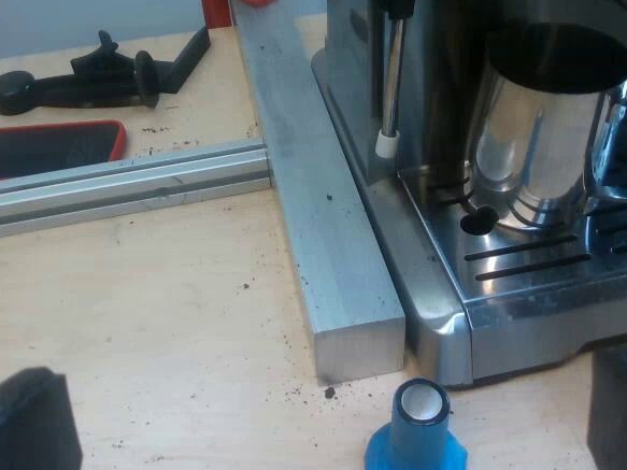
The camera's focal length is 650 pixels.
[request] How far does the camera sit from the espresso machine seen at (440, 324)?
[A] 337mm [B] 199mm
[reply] A
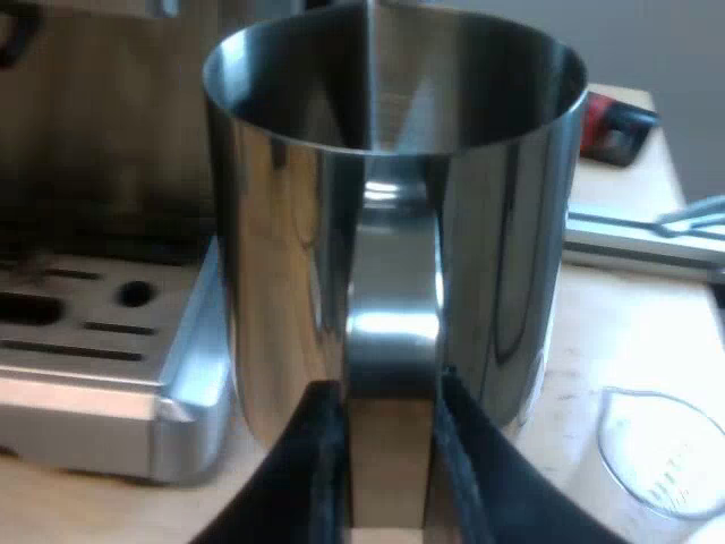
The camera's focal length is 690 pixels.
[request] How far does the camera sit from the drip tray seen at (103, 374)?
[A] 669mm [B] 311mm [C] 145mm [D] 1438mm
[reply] B
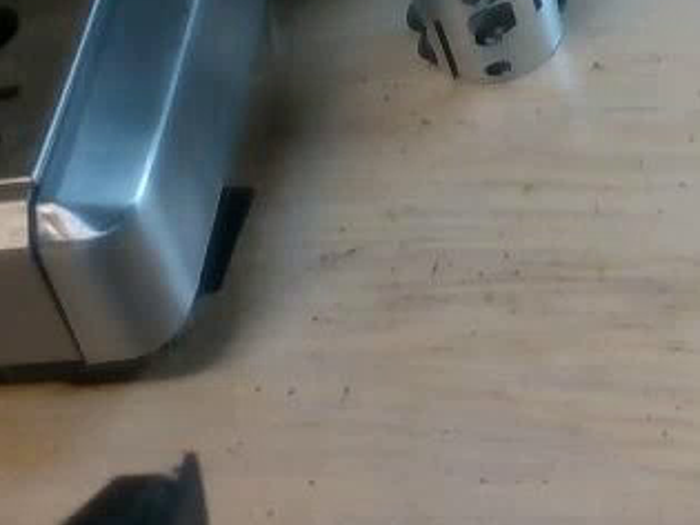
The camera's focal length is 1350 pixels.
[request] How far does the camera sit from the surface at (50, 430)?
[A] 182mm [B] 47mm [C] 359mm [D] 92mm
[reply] C
